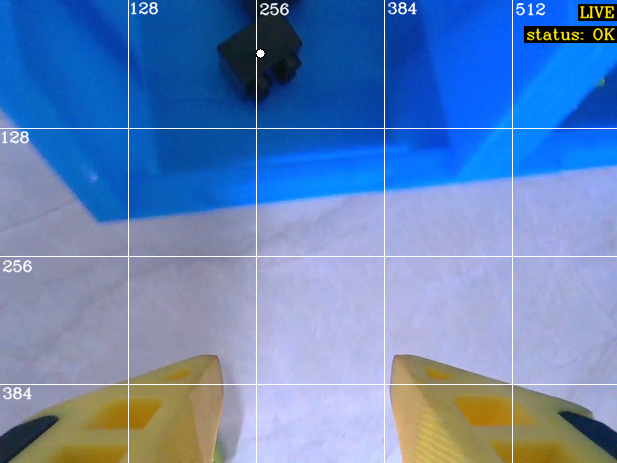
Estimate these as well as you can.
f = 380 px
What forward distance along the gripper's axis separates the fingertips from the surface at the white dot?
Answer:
Around 11.2cm.
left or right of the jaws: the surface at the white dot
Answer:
Left.
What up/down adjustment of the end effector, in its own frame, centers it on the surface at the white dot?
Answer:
7.1cm up.
